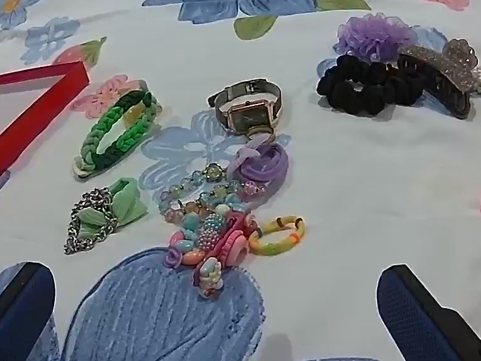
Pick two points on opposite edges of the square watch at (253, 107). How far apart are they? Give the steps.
Actual span ≈ 5.6 cm
Edges: (214, 111), (282, 105)
Span in pixels = sqrt((282 - 214)^2 + (111 - 105)^2) = 68 px
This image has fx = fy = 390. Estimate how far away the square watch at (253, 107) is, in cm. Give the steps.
Depth = focal length * actual span / span in pixels = 390 * 5.6 / 68 = 32.1 cm
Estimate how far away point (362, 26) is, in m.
0.362
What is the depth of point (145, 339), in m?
0.168
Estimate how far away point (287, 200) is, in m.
0.235
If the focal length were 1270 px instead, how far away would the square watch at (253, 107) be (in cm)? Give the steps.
Depth = focal length * actual span / span in pixels = 1270 * 5.6 / 68 = 104.6 cm
